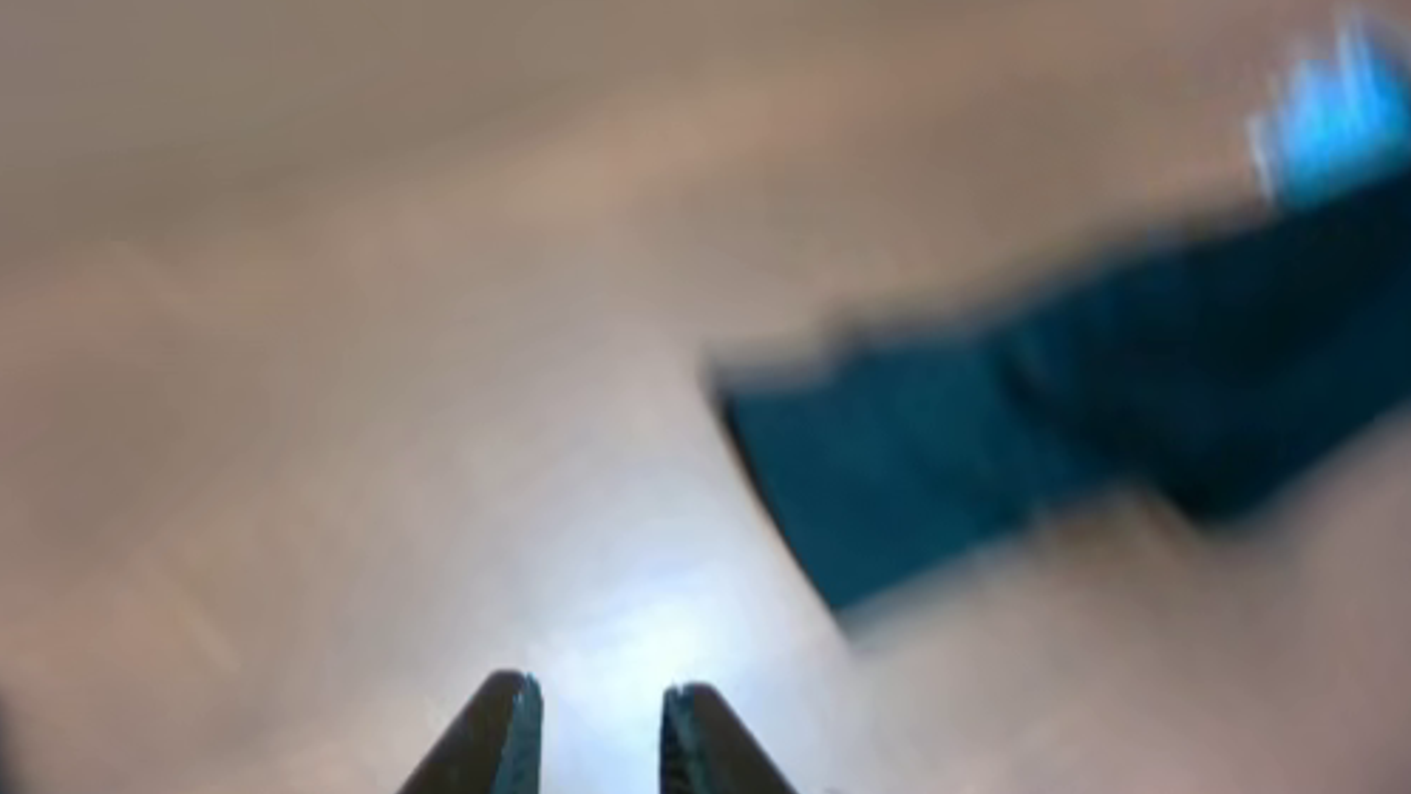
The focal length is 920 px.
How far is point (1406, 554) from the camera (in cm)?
58.7
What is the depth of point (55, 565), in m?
0.55
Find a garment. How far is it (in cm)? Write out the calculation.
Position in the image: (1185, 372)
Endpoints: (1111, 258), (1203, 520)
Apparent span = √((1203 - 1111)² + (520 - 258)²) = 278 px
Real span ≈ 20.0 cm
Depth = focal length × real span / apparent span = 920 × 20.0 / 278 = 66.2 cm
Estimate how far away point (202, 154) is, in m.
0.63
